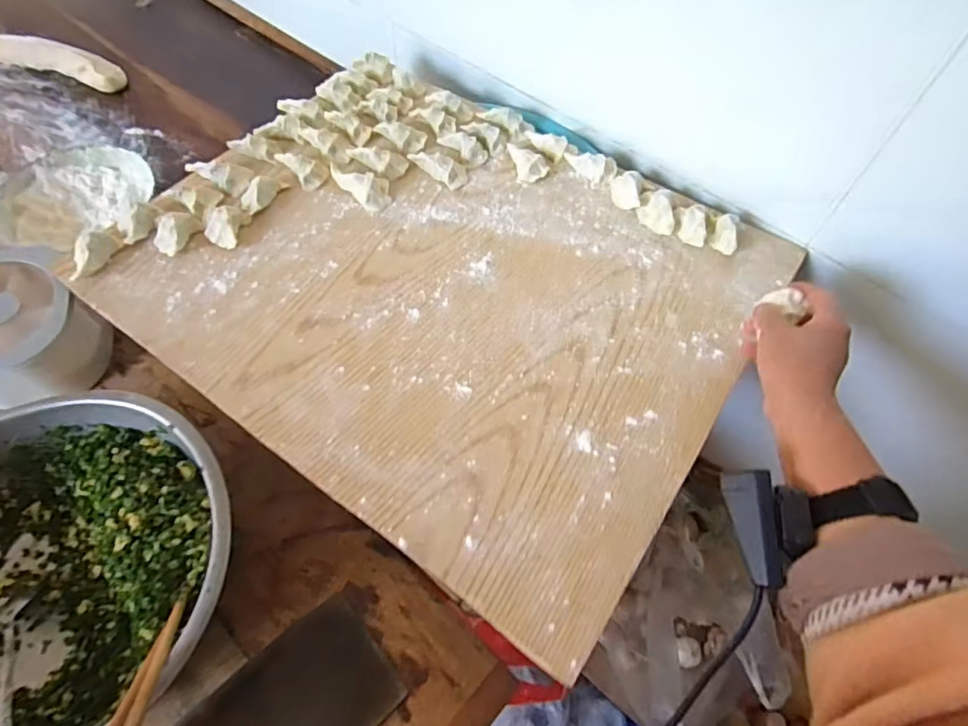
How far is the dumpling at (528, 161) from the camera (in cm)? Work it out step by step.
Edges: (508, 143), (546, 176)
Real span ~ 5.5 cm
Span in the image = sqrt((546 - 508)**2 + (176 - 143)**2) = 50 px
Focal length ~ 560 px
Depth = focal length * real span / span in the image = 560 * 5.5 / 50 = 61.6 cm
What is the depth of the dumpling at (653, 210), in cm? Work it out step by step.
Edges: (659, 190), (659, 235)
Real span ~ 4.6 cm
Span in the image = 235 - 190 = 45 px
Depth = focal length * real span / span in the image = 560 * 4.6 / 45 = 57.2 cm
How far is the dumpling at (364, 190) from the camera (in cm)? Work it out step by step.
Edges: (330, 168), (389, 202)
Real span ~ 7.2 cm
Span in the image = sqrt((389 - 330)**2 + (202 - 168)**2) = 68 px
Depth = focal length * real span / span in the image = 560 * 7.2 / 68 = 59.3 cm
